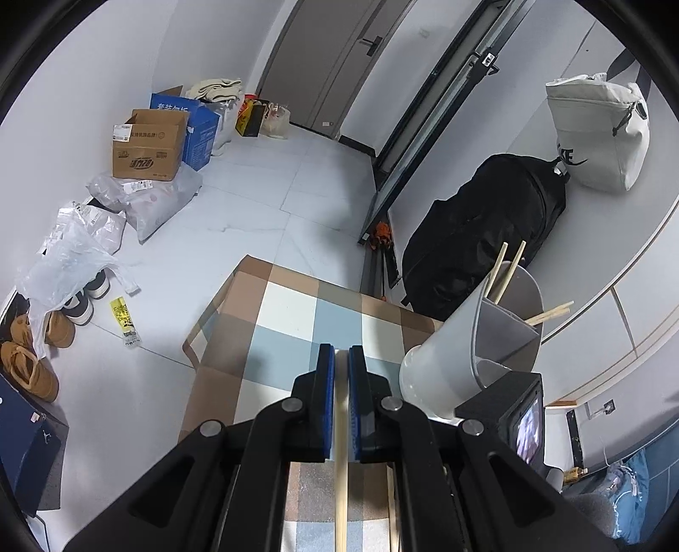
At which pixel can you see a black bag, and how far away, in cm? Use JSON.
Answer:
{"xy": [479, 237], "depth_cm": 45.6}

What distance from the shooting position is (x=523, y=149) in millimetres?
538

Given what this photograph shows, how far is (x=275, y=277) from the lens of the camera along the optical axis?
0.31m

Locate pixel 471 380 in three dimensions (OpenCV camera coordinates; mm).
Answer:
(118, 80, 202)

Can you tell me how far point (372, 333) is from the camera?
329 millimetres

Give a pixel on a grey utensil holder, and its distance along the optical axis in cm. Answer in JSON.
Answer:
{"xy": [471, 339], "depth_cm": 20.3}

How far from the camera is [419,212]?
1.08 m

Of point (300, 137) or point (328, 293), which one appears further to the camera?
point (300, 137)

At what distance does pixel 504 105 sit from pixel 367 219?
873 millimetres

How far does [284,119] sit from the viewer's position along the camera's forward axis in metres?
1.59

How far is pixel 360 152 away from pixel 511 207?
2128mm

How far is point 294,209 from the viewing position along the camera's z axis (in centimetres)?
117.0

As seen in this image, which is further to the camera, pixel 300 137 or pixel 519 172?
pixel 300 137

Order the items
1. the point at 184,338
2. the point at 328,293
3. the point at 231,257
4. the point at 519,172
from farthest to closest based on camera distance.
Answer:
the point at 231,257 > the point at 184,338 > the point at 519,172 > the point at 328,293

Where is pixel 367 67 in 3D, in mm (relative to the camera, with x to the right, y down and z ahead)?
(238, -1872, 1598)

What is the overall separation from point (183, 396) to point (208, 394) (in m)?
0.45

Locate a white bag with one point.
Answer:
[599,136]

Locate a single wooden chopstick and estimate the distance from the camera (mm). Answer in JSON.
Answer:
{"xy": [340, 467], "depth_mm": 108}

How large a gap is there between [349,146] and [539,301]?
238.3cm

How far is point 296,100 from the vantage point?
73.57 inches

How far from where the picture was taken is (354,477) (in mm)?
202
